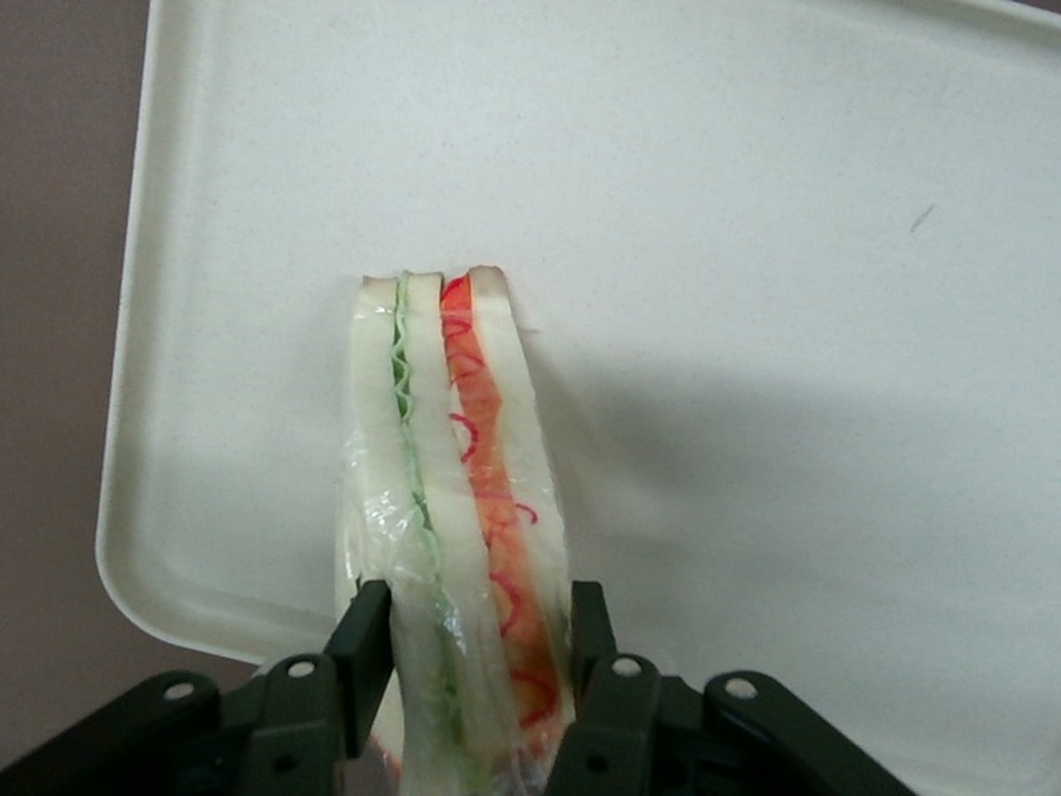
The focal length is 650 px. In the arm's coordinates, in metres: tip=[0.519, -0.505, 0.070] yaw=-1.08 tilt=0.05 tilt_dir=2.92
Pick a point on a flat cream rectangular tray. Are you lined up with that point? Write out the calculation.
Flat cream rectangular tray: at (796, 249)
Spot straight below the gripper: (487, 612)
Offset right in the picture: about 0.096 m
Offset up in the picture: about 0.090 m
Picture right, in the arm's axes = (cos(yaw), sin(yaw)) = (cos(-1.08), sin(-1.08)) = (0.471, -0.882)
Picture up, in the arm's axes = (-sin(yaw), cos(yaw)) = (0.882, 0.471)
Move = offset right * picture right + offset up * picture up = 0.096 * (0.471, -0.882) + 0.090 * (0.882, 0.471) = (0.125, -0.042) m
New position = tip + move = (0.519, -0.505) + (0.125, -0.042) = (0.644, -0.547) m
Distance to move = sqrt(0.125^2 + (-0.042)^2) = 0.132 m
Lined up (within 0.02 m)? 0.132 >= 0.02, so no
